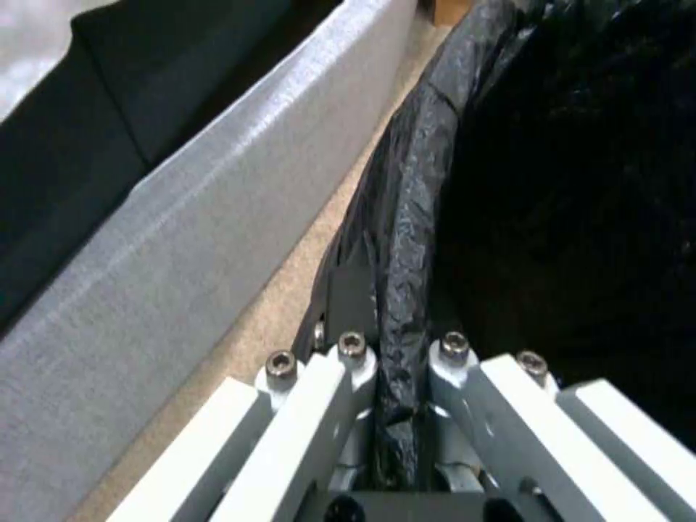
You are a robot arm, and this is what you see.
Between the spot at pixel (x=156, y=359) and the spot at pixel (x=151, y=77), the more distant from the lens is the spot at pixel (x=156, y=359).
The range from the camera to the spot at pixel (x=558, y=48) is 147 millimeters.
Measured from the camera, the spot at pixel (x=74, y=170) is 264 millimeters away.
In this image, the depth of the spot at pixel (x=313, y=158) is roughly 468 millimeters.
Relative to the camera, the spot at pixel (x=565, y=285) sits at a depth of 214 millimeters.
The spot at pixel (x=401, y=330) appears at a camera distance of 96 millimeters.
